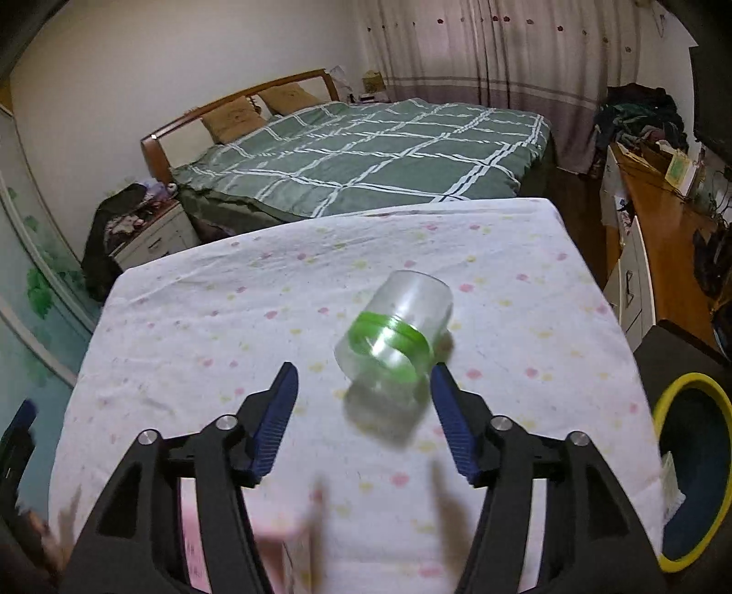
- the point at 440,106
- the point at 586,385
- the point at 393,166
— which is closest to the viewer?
the point at 586,385

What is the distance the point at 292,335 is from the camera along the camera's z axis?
0.220 metres

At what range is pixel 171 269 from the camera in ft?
0.987

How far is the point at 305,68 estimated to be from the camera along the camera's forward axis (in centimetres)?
200.9

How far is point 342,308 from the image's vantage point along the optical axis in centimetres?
22.9

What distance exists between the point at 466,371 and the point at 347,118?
2.029 m

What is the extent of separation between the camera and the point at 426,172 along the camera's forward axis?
2.499 feet

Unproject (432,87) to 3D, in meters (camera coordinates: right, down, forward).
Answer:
(0.701, -2.157, 2.209)

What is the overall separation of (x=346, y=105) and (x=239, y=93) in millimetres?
934

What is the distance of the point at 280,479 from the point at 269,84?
2.727 m

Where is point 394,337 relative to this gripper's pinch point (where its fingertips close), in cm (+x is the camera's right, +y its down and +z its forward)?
(1.5, -1.6, 1.8)

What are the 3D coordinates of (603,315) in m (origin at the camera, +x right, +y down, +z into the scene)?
(0.195, 0.013, 0.166)

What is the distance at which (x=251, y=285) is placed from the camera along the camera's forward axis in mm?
267

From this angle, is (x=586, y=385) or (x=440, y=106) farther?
(x=440, y=106)

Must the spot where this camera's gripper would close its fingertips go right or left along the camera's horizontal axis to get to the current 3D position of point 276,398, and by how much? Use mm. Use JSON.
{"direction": "left", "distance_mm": 32}

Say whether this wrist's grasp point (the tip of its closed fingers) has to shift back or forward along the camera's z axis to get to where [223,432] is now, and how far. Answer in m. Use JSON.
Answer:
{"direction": "back", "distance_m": 0.060}

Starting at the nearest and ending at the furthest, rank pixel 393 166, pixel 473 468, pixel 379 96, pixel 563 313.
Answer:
pixel 473 468, pixel 563 313, pixel 393 166, pixel 379 96

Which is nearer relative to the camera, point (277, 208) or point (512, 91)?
point (277, 208)

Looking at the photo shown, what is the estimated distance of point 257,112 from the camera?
1.843 meters

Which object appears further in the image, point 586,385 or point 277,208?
point 277,208

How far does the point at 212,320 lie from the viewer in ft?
0.815

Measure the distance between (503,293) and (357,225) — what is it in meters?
0.151

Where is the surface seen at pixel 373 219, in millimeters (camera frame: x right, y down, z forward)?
(10, -80, 273)

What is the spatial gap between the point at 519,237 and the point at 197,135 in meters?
2.265

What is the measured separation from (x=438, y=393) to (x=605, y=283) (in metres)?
1.602

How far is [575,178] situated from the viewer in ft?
6.042

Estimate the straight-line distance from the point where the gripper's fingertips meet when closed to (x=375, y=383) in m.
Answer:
0.037
